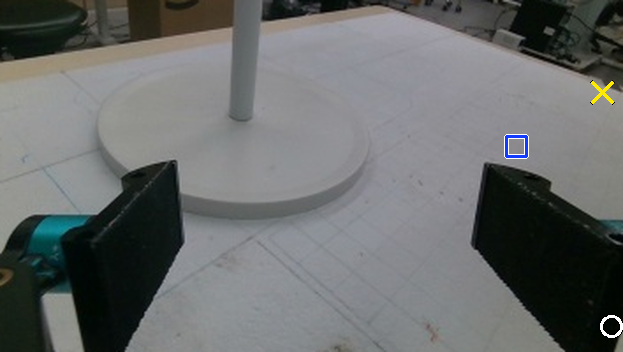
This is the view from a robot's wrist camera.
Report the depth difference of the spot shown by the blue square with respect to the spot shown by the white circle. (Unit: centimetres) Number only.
30.5
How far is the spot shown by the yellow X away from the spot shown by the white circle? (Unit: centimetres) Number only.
66.3
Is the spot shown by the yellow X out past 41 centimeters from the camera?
yes
